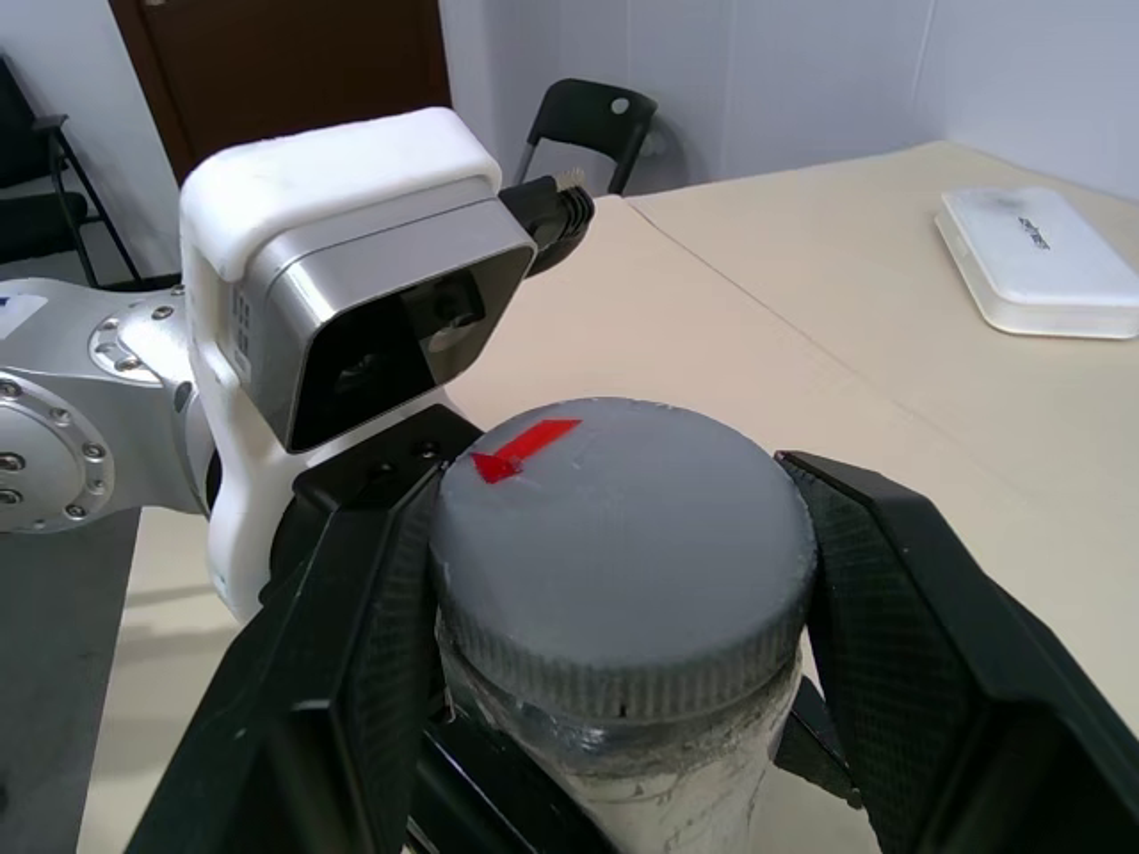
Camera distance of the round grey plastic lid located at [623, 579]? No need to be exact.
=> approximately 8 cm
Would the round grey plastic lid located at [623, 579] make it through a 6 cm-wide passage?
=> yes
